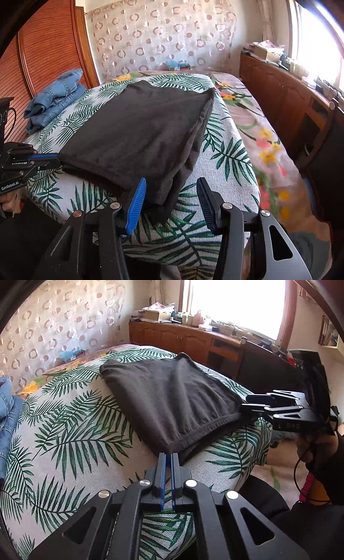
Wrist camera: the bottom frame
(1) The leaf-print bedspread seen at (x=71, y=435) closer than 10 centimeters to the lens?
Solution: No
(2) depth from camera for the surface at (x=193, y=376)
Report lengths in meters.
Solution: Looks like 0.252 meters.
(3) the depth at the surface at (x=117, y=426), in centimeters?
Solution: I'd estimate 17.4 centimeters.
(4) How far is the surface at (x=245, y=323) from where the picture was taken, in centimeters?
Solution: 101.1 centimeters from the camera.
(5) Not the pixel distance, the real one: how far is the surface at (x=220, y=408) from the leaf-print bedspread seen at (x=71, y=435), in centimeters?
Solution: That's roughly 23.1 centimeters.
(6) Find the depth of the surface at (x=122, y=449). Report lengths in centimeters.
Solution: Roughly 15.2 centimeters from the viewpoint.
